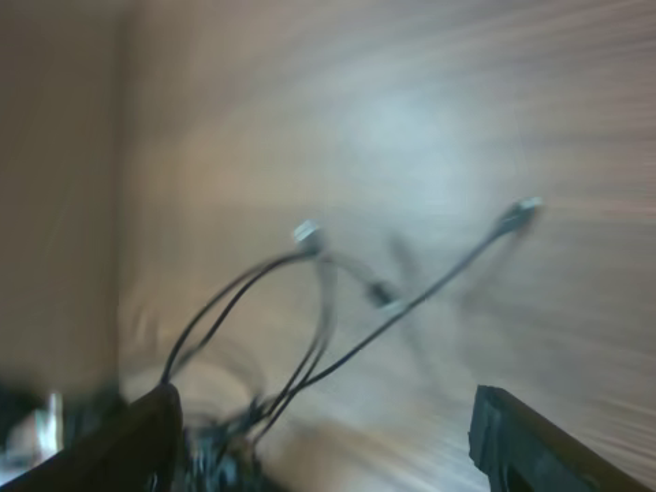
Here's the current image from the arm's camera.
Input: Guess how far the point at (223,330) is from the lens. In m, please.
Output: around 0.642 m
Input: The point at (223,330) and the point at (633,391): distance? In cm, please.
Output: around 50.2 cm
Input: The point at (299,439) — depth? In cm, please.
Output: around 52.8 cm
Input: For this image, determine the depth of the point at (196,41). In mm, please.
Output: around 666 mm
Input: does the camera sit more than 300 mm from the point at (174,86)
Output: yep
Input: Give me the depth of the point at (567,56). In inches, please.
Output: around 11.8 in
